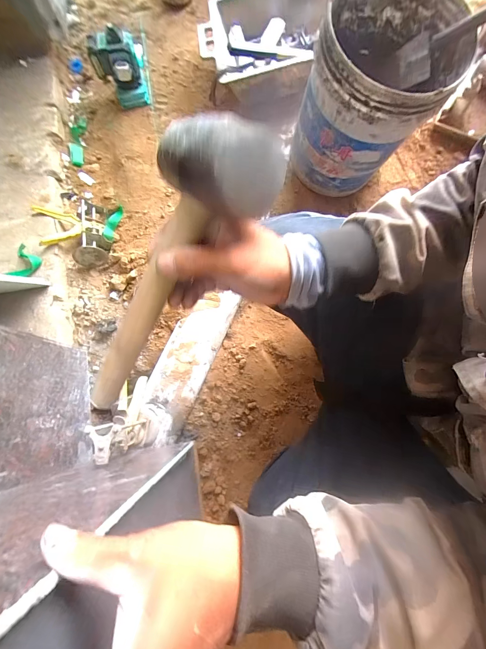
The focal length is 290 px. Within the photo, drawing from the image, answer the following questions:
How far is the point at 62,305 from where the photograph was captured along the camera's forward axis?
760 millimetres

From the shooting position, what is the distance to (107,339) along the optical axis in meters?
0.791

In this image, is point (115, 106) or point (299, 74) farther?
point (115, 106)

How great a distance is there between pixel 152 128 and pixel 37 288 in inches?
24.38

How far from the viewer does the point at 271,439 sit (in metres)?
0.720

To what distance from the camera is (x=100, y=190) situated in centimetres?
91.4

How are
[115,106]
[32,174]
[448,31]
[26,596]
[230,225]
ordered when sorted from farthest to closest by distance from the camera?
1. [115,106]
2. [32,174]
3. [448,31]
4. [230,225]
5. [26,596]

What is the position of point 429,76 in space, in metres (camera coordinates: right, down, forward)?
(0.417, -0.554, 0.660)

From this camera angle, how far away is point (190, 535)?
198mm

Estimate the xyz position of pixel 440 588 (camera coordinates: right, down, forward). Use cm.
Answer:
(14.0, 18.6, 20.8)

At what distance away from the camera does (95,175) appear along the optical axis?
0.925 m

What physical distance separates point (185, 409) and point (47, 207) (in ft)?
2.172

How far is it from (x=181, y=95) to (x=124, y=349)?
42.34 inches

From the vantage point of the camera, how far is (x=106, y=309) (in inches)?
31.45

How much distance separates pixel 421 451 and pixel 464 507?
153mm

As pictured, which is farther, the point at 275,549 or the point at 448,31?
the point at 448,31

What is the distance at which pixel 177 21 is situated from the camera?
110.2 cm

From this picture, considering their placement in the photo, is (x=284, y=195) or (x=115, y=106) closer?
(x=284, y=195)

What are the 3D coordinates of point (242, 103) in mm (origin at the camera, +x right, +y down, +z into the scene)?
(-1, -712, 952)

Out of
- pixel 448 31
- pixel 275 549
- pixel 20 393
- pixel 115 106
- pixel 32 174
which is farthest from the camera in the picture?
pixel 115 106

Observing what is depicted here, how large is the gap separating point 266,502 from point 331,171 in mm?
760

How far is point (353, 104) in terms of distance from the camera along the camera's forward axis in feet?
1.861

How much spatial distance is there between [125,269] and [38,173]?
1.268 ft
